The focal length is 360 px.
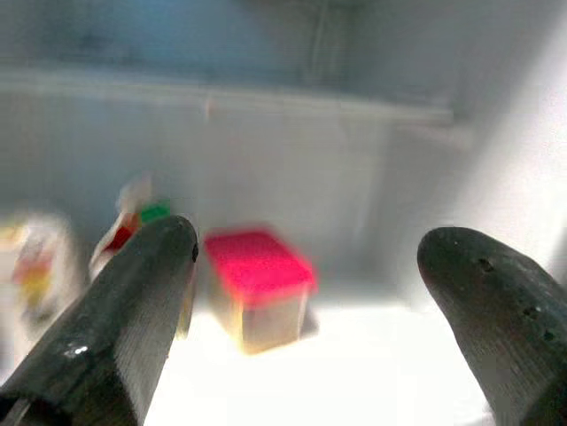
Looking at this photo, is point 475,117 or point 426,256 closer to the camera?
point 426,256

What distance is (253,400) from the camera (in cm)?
23.5

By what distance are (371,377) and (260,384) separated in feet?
0.267

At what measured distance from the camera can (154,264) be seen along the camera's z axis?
73 mm

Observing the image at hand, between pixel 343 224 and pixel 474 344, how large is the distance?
1.011 ft

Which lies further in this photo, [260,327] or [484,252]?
[260,327]

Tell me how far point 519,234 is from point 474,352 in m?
0.181

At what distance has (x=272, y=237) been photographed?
12.66 inches

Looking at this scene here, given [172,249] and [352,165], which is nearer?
[172,249]

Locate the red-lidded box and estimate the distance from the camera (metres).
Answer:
(256, 284), 0.259 metres

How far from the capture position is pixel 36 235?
0.716 ft

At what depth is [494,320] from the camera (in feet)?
0.231

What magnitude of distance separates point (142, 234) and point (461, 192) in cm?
25.6

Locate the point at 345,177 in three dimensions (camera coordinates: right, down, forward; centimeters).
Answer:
(6.5, -3.2, 36.4)

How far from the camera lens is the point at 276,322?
0.270 m

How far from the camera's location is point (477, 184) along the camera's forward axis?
0.838 ft

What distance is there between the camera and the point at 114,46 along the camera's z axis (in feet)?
1.309

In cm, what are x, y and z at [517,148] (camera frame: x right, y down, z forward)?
(15.1, -3.8, 22.5)
